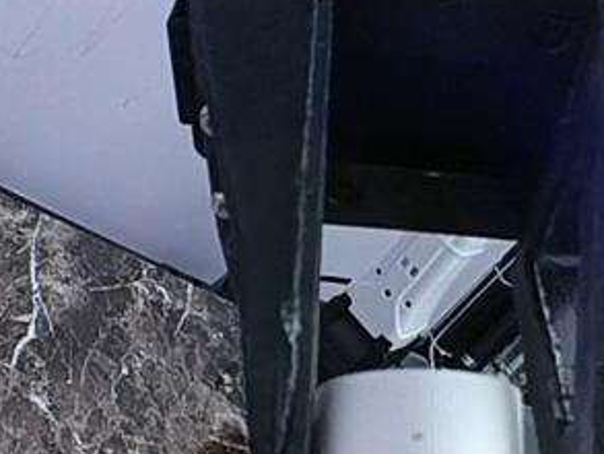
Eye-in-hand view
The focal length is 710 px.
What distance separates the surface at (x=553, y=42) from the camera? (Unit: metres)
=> 0.113 metres
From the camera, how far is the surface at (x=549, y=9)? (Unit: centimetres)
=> 10.8 centimetres
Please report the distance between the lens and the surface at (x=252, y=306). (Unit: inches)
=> 3.4 inches
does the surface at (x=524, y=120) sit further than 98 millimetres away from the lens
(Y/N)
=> Y
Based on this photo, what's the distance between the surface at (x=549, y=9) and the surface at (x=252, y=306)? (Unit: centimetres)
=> 6.9 centimetres
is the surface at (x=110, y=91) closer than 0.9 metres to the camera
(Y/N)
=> Y
